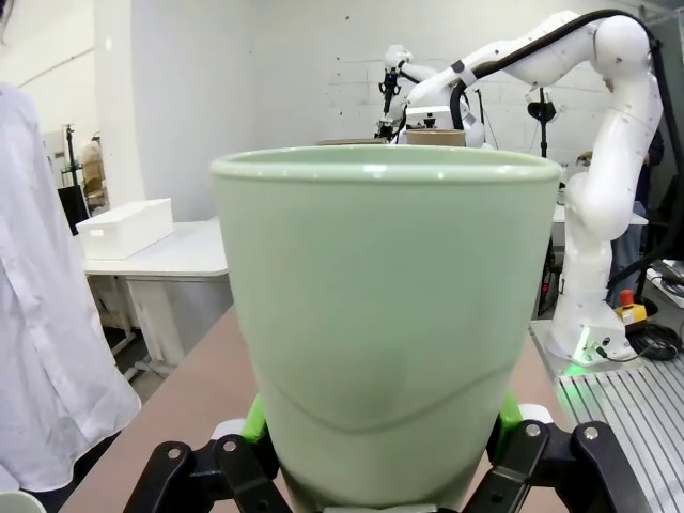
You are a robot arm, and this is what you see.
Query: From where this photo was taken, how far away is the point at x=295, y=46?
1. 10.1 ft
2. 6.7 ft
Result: 1
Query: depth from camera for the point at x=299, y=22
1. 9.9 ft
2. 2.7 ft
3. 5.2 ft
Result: 1
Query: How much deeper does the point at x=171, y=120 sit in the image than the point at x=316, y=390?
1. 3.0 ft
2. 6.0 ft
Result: 2
